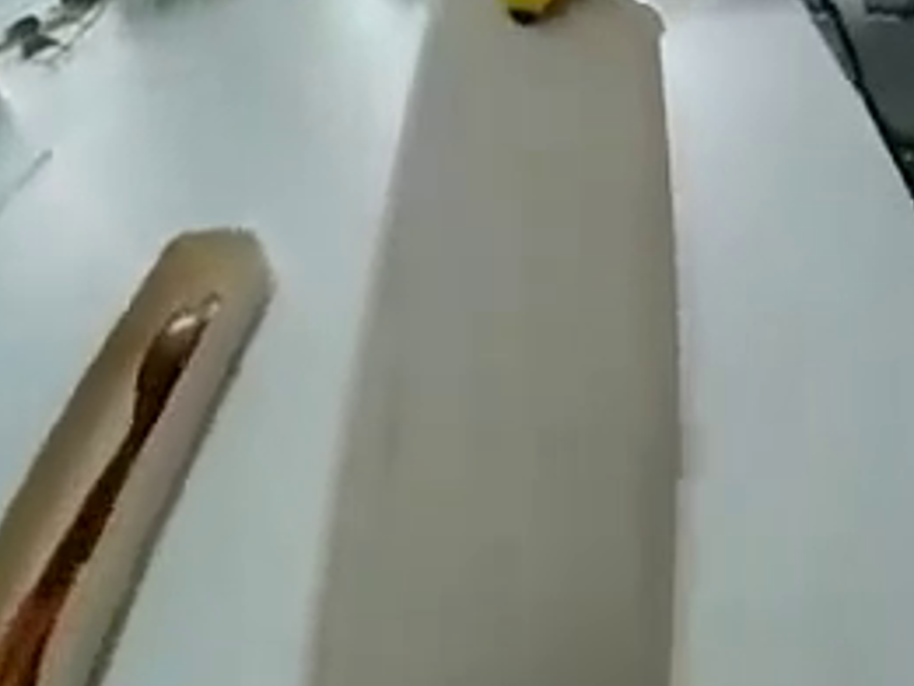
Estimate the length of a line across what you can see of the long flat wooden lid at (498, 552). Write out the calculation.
Physical size ≈ 5.3 cm
Opposite edges: (325, 534), (674, 571)
Size in the image = √((674 - 325)² + (571 - 534)²) = 351 px
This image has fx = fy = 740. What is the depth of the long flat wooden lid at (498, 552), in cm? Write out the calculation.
Distance = focal length × physical size / size in the image = 740 × 5.3 / 351 = 11.2 cm
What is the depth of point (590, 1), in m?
0.166
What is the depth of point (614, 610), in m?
0.100
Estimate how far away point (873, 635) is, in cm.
18.4
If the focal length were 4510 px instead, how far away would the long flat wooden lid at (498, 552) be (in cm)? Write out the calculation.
Distance = focal length × physical size / size in the image = 4510 × 5.3 / 351 = 68.1 cm
